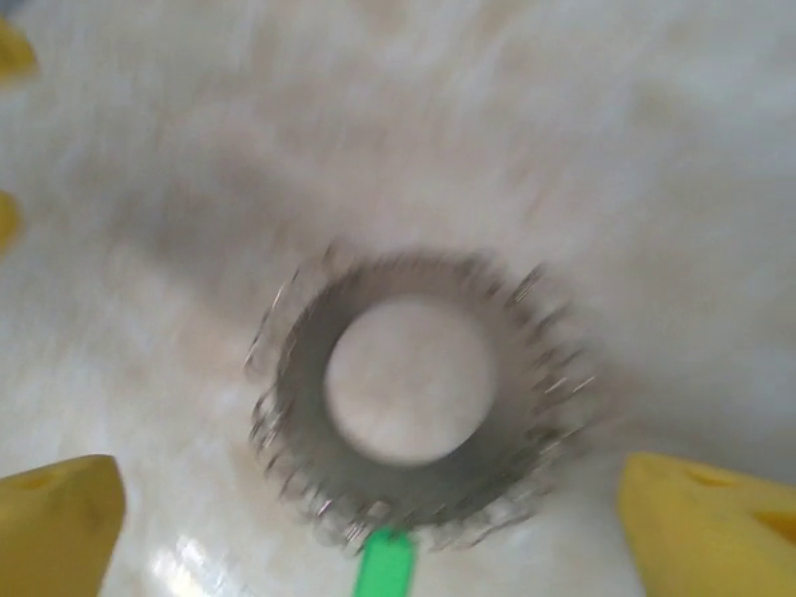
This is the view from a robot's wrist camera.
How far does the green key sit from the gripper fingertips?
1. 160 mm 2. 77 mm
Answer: 1
